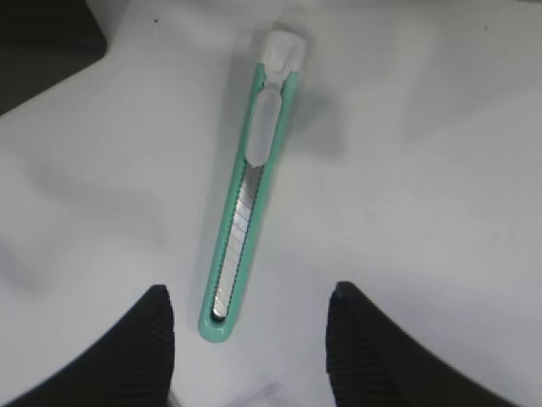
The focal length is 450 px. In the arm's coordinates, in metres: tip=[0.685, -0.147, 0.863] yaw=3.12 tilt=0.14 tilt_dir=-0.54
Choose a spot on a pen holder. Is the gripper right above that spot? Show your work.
Pen holder: pixel (22, 54)
Going straight down, the gripper lands at: (262, 211)
Offset right in the image ≈ -0.068 m
Offset up in the image ≈ 0.061 m
Image right, in the arm's axes = (cos(yaw), sin(yaw)) = (cos(3.12), sin(3.12)) = (-1.000, 0.022)
Image up, in the arm's axes = (-sin(yaw), cos(yaw)) = (-0.022, -1.000)
Move = offset right × image right + offset up × image up = -0.068 × (-1.000, 0.022) + 0.061 × (-0.022, -1.000) = (0.067, -0.062) m
Target = tip + move = (0.685, -0.147) + (0.067, -0.062) = (0.752, -0.209) m
Length of the move = √(0.067² + (-0.062)²) = 0.091 m
Lined up (within 0.02 m)? 0.091 ≥ 0.02, so no
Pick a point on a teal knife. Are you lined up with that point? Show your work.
Teal knife: pixel (248, 192)
Going straight down, the gripper lands at: (262, 211)
Offset right in the image ≈ -0.006 m
Offset up in the image ≈ 0.008 m
Image right, in the arm's axes = (cos(yaw), sin(yaw)) = (cos(3.12), sin(3.12)) = (-1.000, 0.022)
Image up, in the arm's axes = (-sin(yaw), cos(yaw)) = (-0.022, -1.000)
Move = offset right × image right + offset up × image up = -0.006 × (-1.000, 0.022) + 0.008 × (-0.022, -1.000) = (0.006, -0.008) m
Target = tip + move = (0.685, -0.147) + (0.006, -0.008) = (0.691, -0.155) m
Length of the move = √(0.006² + (-0.008)²) = 0.010 m
Lined up (within 0.02 m)? 0.010 < 0.02, so yes
